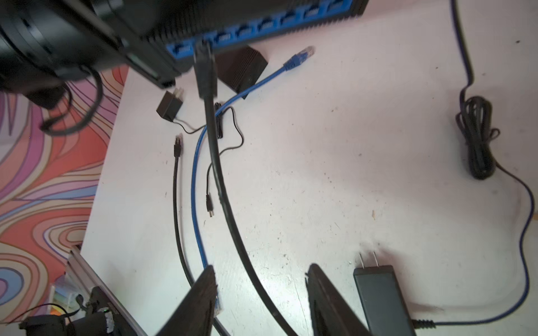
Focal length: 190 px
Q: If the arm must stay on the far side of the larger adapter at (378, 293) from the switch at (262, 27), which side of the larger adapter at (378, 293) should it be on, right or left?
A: right
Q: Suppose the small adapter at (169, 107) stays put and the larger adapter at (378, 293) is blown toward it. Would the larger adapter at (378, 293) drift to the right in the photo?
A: no
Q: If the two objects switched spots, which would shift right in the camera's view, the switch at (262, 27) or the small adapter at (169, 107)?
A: the small adapter
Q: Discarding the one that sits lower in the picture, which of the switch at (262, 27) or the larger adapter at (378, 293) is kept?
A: the switch
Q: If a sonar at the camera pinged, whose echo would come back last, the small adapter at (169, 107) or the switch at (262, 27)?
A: the small adapter
